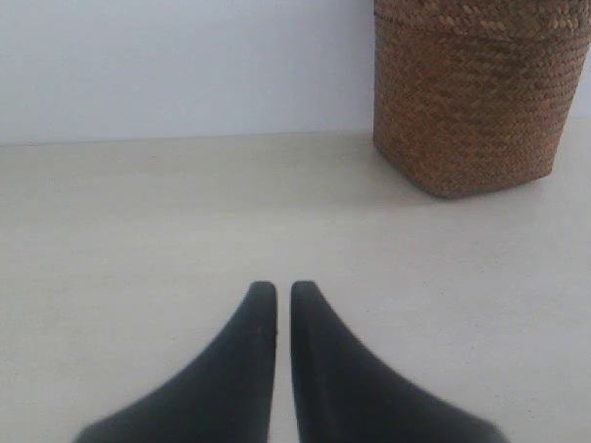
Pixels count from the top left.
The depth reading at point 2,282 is 0.410 m.
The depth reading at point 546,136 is 0.515 m.
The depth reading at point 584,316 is 0.385 m.
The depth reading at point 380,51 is 0.526 m.
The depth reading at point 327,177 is 0.571 m.
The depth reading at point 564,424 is 0.308 m.
